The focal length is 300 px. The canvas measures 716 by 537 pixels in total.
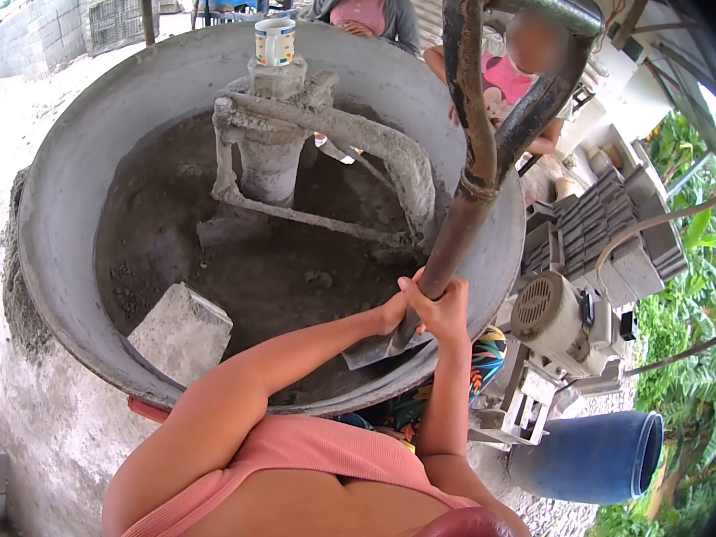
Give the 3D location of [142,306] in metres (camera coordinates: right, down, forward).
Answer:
(-0.666, 0.114, 0.735)

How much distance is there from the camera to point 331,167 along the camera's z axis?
1.164 m

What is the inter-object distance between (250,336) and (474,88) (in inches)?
33.70

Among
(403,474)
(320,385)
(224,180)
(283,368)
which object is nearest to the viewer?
(403,474)

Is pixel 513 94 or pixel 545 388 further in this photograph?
pixel 545 388

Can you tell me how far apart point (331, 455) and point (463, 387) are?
0.223 meters

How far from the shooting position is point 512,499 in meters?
1.261

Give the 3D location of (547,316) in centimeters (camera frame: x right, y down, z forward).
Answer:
(55.8, 13.0, 72.3)

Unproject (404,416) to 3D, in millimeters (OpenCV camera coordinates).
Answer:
(91, 266, 486)

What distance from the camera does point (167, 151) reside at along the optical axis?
979 mm

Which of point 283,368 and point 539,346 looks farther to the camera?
point 539,346

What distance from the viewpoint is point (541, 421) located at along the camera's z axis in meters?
0.831

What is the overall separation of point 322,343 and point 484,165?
32.9cm

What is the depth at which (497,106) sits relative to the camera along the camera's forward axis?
31.69 inches

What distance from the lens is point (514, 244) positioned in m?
0.606

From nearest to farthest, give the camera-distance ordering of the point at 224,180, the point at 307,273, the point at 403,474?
the point at 403,474, the point at 224,180, the point at 307,273

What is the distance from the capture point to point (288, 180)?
81.0 cm

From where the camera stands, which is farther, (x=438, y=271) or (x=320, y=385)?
(x=320, y=385)

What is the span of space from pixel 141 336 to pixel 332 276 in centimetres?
102.8

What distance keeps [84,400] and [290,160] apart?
1485mm

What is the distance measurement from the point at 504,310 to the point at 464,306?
170.7cm

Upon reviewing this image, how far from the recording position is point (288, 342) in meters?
0.394

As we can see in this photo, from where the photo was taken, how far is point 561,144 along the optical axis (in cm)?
255.8
